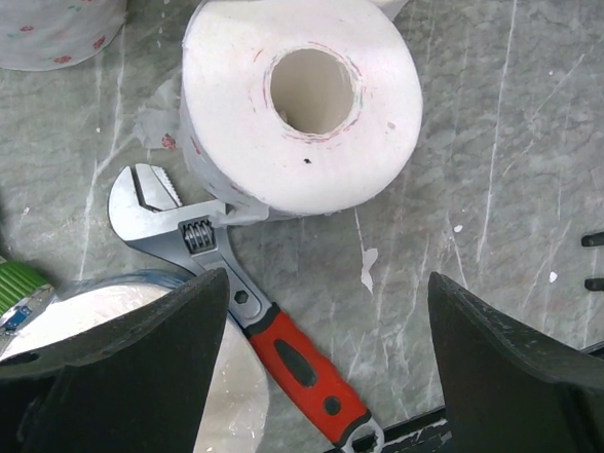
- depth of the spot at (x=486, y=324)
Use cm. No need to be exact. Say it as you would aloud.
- Nine centimetres
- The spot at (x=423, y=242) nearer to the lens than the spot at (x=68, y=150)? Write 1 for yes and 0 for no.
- 0
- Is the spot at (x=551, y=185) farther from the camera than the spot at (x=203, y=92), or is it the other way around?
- The spot at (x=551, y=185)
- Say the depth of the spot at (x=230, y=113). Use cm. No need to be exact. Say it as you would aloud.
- Nineteen centimetres
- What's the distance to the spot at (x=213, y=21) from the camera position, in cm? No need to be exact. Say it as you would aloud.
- Nineteen centimetres
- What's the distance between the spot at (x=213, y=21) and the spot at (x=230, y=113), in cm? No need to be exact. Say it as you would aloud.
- Four centimetres
